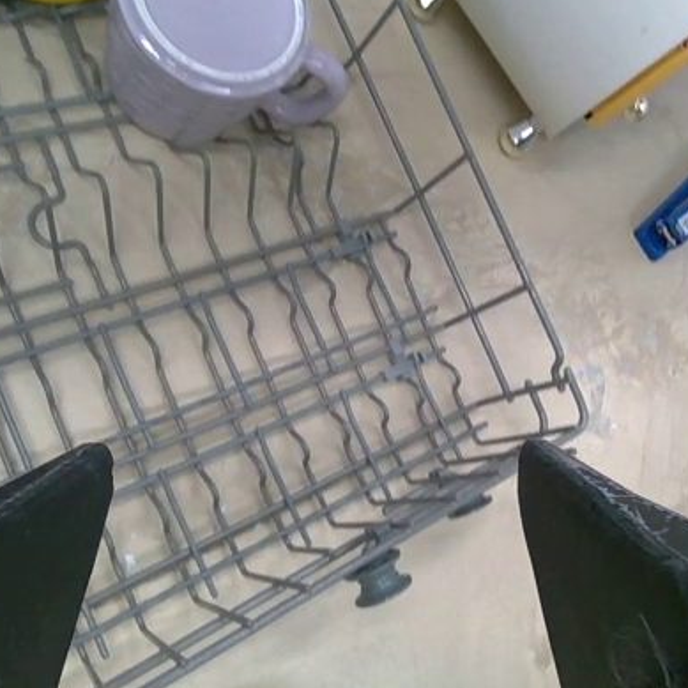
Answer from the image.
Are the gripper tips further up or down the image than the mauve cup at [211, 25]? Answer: In the image, the gripper tips appear further down.
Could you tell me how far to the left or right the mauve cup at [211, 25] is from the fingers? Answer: Roughly 2.4 inches left for the mauve cup at [211, 25].
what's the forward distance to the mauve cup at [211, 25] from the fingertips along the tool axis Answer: Still 10.4 inches.
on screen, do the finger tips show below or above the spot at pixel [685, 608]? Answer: The finger tips appear above the spot at pixel [685, 608] in the photo.
